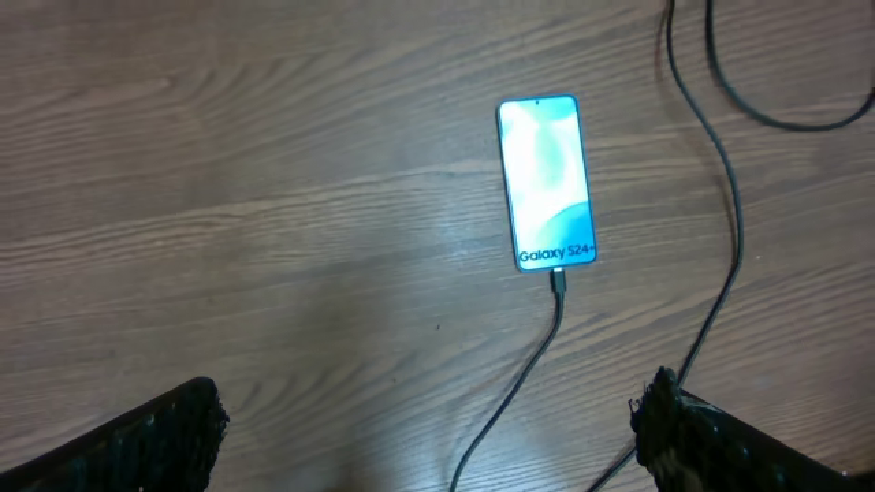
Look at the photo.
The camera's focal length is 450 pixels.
physical length of the phone located at (548, 183)	15.8 cm
grip width for the phone located at (548, 183)	7.7 cm
measured depth of the phone located at (548, 183)	40.9 cm
